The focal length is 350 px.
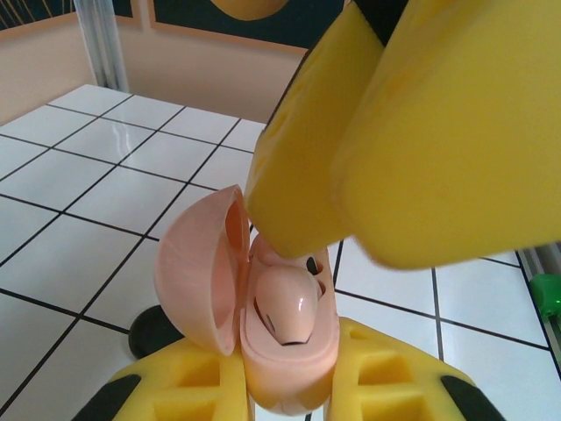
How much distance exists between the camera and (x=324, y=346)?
0.213 feet

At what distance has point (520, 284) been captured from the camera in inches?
14.31

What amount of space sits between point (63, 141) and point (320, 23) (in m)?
0.410

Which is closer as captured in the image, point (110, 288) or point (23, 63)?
point (110, 288)

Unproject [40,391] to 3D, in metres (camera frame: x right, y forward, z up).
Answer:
(-0.168, 0.242, -0.126)

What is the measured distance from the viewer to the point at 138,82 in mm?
661

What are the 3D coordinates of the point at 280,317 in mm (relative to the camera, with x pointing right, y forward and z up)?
(0, 66, -20)

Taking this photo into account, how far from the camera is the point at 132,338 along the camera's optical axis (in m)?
0.262

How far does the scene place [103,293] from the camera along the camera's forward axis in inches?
12.03

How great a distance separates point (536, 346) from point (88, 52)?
0.763 metres

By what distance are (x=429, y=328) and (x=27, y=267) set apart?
0.374 m

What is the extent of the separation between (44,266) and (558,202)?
381 millimetres

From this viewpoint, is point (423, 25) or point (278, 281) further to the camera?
point (278, 281)

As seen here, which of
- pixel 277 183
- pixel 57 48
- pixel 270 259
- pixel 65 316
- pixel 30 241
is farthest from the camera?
pixel 57 48

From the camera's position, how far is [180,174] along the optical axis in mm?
446

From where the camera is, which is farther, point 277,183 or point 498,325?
point 498,325

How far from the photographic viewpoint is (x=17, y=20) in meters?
0.479

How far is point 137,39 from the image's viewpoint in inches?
24.10

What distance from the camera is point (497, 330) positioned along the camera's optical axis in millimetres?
319

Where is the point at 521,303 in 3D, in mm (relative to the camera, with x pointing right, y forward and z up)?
(245, 345, -91)

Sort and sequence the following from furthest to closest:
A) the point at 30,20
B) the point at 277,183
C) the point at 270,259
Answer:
the point at 30,20 > the point at 270,259 > the point at 277,183

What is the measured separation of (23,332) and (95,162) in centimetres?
24.1

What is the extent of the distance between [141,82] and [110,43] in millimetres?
80
